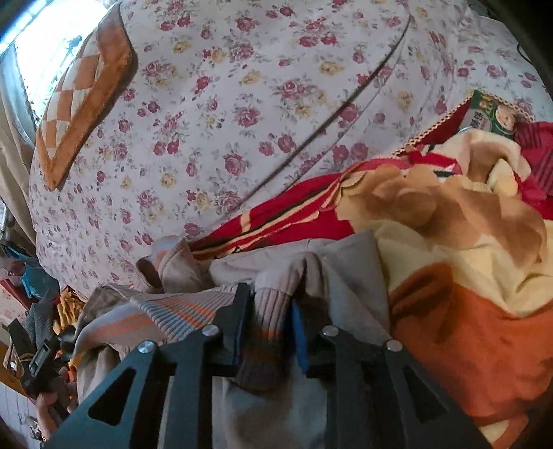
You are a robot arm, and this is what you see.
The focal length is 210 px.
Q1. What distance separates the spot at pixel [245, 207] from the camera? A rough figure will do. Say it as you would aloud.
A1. Twenty-seven centimetres.

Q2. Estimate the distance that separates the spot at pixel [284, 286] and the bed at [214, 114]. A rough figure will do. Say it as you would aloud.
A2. Twenty-four centimetres.

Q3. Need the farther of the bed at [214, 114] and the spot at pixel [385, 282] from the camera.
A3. The bed at [214, 114].

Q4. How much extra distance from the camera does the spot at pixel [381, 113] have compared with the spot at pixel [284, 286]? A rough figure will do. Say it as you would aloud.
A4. Nine centimetres.

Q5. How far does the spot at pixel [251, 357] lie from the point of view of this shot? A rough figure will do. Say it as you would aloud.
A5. Nine centimetres.

